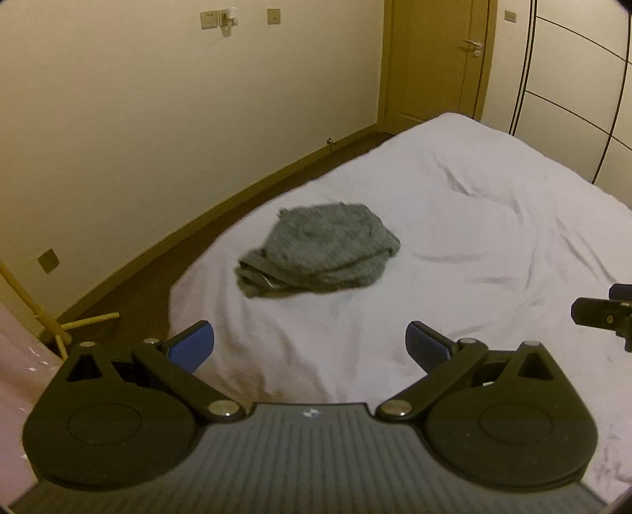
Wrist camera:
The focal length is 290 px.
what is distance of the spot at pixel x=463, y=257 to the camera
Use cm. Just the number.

55.7

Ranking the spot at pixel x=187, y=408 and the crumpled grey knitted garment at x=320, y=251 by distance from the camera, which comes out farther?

crumpled grey knitted garment at x=320, y=251

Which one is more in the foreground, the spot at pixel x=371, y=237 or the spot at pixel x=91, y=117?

spot at pixel x=371, y=237

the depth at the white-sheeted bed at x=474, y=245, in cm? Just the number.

57.6

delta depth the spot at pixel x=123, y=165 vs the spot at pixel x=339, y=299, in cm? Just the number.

54.0

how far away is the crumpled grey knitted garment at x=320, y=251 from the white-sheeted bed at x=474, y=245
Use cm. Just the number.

36.0

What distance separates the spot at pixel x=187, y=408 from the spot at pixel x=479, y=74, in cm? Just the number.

247.5

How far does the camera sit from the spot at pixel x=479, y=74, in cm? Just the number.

164.2

